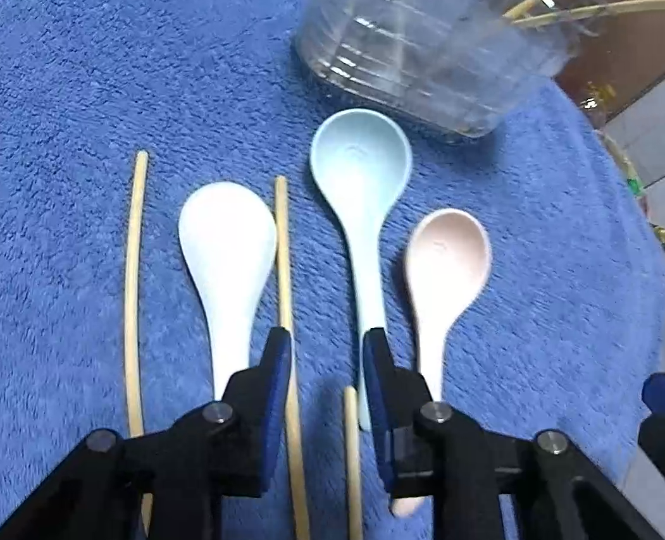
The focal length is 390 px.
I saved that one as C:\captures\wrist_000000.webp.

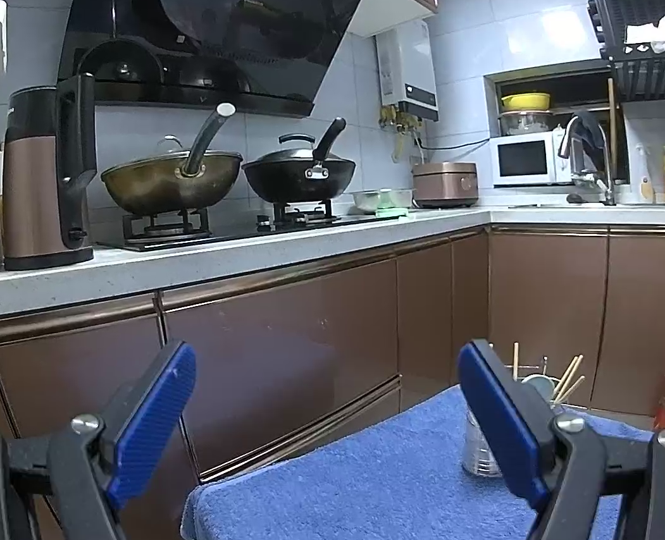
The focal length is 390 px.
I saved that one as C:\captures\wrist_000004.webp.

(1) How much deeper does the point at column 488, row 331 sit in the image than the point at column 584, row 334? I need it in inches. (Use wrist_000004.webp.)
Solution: Looks like 10.7 in.
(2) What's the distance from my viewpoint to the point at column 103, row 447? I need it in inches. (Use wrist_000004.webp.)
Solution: It's roughly 2.9 in from the lens.
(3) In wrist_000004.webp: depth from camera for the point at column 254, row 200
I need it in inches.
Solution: Approximately 50.5 in.
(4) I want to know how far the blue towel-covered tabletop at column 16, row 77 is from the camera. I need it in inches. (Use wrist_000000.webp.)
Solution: It's roughly 5.5 in from the lens.
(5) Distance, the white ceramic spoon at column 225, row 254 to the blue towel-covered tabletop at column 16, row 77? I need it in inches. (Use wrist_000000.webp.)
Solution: Around 6.4 in, point to point.
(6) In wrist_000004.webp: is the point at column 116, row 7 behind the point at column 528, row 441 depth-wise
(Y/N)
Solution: Y
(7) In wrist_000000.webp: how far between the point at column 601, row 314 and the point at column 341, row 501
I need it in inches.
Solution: About 9.2 in.
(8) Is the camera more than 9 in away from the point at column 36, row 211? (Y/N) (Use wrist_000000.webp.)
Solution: N
